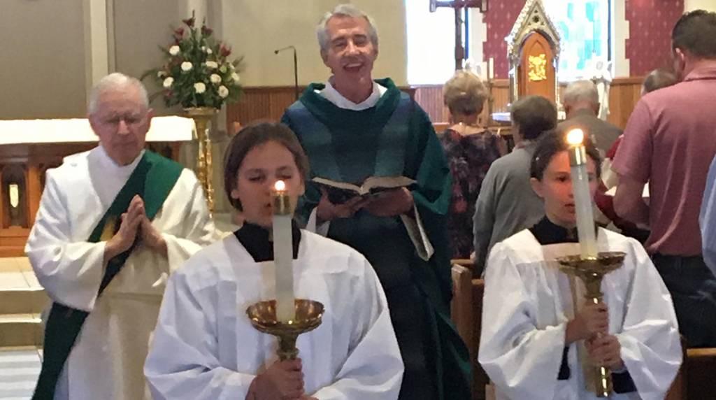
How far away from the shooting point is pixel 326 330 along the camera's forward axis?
2.51 metres

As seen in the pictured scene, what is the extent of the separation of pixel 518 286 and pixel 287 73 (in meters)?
8.26

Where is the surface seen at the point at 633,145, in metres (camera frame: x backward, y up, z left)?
(-3.66, 0.19, -0.95)

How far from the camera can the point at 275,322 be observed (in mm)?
2045

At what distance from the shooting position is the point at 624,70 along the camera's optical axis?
16797 mm

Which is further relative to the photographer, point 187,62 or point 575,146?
point 187,62

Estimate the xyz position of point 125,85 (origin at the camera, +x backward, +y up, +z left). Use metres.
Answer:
(-3.36, 0.36, 0.74)

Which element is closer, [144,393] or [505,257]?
[505,257]

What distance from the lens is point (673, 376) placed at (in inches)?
107

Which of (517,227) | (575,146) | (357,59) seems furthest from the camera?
(517,227)

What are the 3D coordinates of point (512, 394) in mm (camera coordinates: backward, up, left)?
(-2729, -499, -397)

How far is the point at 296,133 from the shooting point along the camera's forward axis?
3424 mm

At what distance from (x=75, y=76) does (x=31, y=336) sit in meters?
3.99

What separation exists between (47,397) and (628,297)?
1.89 metres

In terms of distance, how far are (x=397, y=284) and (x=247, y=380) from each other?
3.35ft

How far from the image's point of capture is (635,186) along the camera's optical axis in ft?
12.1

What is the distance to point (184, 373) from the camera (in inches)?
94.4

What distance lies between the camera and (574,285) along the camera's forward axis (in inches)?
105

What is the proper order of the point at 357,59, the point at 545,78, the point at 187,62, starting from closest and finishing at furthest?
the point at 357,59 → the point at 187,62 → the point at 545,78

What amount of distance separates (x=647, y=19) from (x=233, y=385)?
15564 mm

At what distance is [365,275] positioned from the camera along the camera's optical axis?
2.58 m

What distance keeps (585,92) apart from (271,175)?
10.1ft

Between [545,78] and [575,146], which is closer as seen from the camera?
[575,146]
